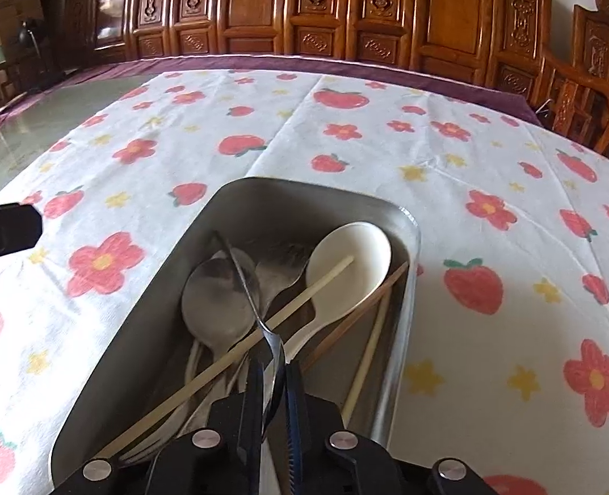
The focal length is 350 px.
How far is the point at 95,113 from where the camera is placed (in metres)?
0.481

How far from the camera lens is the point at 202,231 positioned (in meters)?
0.195

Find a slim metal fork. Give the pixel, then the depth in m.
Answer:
[250,300], 0.187 m

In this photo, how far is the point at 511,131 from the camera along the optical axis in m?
0.450

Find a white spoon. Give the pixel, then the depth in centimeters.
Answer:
(345, 249), 21.7 centimeters

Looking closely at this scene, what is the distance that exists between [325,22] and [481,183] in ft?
3.287

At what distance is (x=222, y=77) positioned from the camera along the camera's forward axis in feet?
1.838

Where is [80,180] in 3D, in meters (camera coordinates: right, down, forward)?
(-0.245, -0.082, 0.326)

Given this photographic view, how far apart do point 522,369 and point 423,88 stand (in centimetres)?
89.0

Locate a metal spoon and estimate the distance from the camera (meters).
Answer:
[213,300], 0.187 meters

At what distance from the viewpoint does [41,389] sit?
0.521ft

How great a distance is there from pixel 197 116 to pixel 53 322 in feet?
1.064

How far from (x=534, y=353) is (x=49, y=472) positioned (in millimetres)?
274

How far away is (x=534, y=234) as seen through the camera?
10.93 inches

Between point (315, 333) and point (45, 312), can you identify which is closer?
point (315, 333)

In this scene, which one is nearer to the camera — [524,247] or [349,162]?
[524,247]

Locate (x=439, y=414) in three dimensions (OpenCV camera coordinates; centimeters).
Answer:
(7.5, 8.8, 16.4)

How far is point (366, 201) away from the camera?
20.9 centimetres

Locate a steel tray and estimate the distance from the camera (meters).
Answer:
(413, 265), 0.172 meters

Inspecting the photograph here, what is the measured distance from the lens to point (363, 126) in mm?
406

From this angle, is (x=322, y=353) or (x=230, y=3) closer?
(x=322, y=353)
